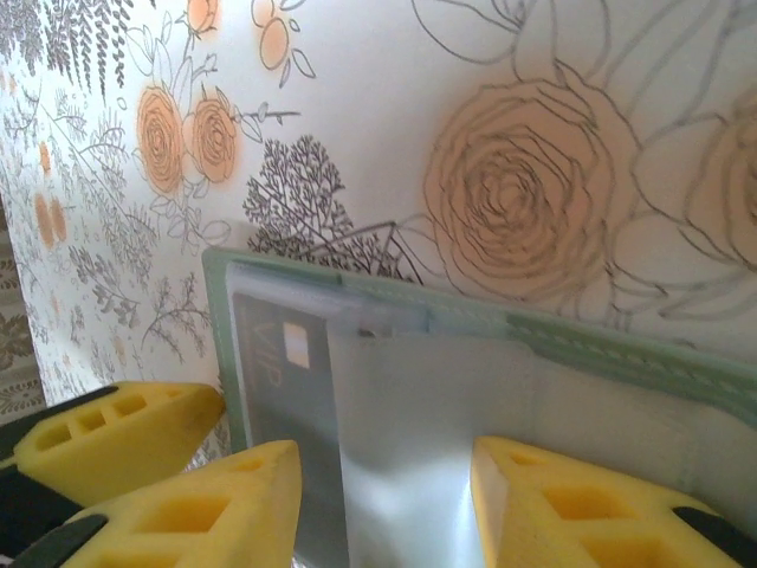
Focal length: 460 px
[request] Along the viewing direction, how far away is the holder seen at (591,343)? I need it in metres. Round it.
[reply] approx. 0.08 meters
[request] Sideways adjustment for the holder seen at (591,343)? I need it in metres. Round it.
[reply] 0.03 meters right
[request] which way to nudge the arm for the card seen at (278,355), left or right
[reply] left
[request] remaining end effector advance to the card seen at (278,355)? I need it in metres. Round it.
[reply] approx. 0.04 meters
